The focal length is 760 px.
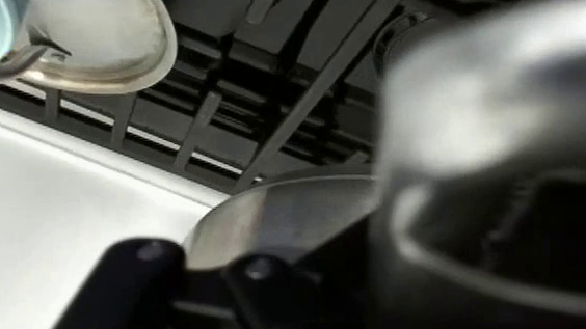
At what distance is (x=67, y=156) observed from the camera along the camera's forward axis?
25.48 inches

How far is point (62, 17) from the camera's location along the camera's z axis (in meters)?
0.417

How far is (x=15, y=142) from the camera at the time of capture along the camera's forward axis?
0.641 meters

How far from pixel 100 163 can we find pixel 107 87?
176 millimetres

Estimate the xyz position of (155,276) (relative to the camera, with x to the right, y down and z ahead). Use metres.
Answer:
(-0.021, 0.017, 0.118)

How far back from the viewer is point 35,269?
2.059ft

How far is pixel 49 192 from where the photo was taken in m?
0.644

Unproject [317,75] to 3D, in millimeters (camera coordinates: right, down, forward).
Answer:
(14, -51, 435)

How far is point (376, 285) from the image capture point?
0.418ft

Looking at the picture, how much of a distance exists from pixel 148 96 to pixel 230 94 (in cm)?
6.4

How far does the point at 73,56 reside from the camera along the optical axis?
1.487 ft

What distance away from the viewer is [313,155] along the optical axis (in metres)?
0.534

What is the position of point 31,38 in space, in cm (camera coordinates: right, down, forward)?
(-15.3, -7.4, 43.9)

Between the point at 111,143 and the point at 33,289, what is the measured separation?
140 millimetres

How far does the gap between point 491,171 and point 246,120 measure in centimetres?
38.5

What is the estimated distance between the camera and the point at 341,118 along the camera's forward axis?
0.479 metres
